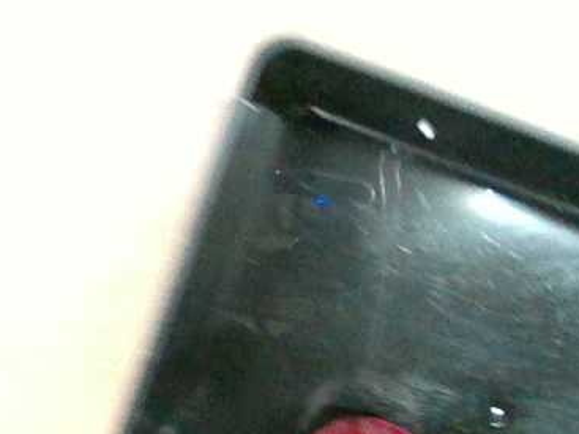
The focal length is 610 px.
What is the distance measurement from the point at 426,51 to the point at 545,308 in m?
0.14

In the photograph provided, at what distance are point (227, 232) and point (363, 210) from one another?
0.07 m

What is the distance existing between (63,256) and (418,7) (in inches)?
8.39

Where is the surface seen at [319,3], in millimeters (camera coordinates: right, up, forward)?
(14, 101, 295)

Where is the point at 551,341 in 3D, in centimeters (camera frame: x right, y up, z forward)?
(12.8, -6.1, 29.5)

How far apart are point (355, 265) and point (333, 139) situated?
0.204 feet

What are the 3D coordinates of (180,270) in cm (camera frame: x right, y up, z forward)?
(-3.7, -1.8, 20.7)

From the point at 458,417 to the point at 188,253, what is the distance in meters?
0.17

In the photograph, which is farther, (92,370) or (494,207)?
(92,370)

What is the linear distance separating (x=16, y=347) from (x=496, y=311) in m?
0.25

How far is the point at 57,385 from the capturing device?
31.6 cm

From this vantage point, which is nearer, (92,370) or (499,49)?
(499,49)

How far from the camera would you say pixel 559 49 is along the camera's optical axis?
289 millimetres

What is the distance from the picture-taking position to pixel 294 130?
298 millimetres

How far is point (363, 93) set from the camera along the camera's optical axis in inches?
9.06

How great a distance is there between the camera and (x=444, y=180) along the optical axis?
295mm

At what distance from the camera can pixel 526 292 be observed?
11.59 inches

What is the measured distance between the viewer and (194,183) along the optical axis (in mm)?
304

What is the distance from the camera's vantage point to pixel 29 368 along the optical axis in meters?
0.32

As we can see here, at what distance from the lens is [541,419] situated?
11.69 inches
